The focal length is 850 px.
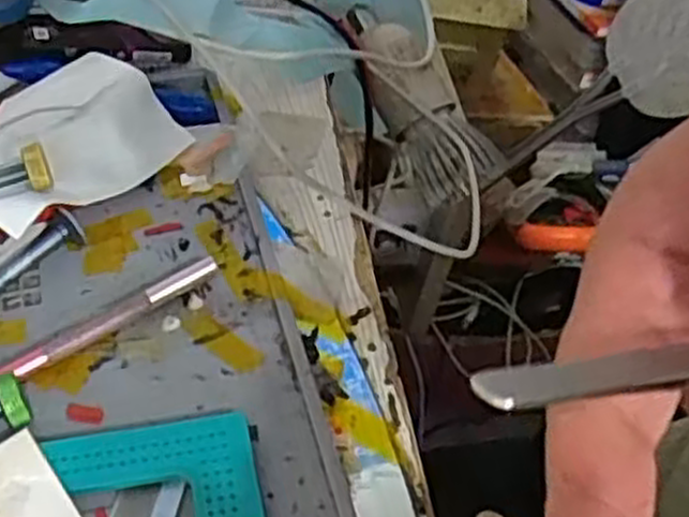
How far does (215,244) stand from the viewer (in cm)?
32.3

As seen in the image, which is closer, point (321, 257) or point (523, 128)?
point (321, 257)

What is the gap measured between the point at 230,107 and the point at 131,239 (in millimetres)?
87

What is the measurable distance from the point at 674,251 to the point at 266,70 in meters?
0.240

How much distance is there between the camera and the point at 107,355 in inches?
11.42

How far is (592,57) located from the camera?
102.9 cm

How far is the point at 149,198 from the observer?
334mm

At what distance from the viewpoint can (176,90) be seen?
1.234 ft

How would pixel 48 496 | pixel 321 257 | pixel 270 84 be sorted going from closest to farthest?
pixel 48 496, pixel 321 257, pixel 270 84

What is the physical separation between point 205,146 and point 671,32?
527 mm

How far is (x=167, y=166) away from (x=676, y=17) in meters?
0.551

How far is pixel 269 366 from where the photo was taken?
0.960 feet

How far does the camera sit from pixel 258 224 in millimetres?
332

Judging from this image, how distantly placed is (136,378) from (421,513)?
0.332ft

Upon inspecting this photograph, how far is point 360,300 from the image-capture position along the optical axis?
1.053 feet

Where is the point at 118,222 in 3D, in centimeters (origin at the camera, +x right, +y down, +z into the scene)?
(-8.9, -1.4, 32.7)

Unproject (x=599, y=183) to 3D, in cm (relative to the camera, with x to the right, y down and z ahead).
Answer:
(27.6, -8.4, 100.6)

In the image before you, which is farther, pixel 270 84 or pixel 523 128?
pixel 523 128

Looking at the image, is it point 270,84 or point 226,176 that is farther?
point 270,84

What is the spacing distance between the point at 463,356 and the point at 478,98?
325 millimetres

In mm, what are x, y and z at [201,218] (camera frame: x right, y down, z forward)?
(-56, -16, 331)

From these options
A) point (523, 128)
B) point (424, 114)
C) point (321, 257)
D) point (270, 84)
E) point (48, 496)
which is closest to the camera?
point (48, 496)

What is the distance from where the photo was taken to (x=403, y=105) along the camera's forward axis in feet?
1.462
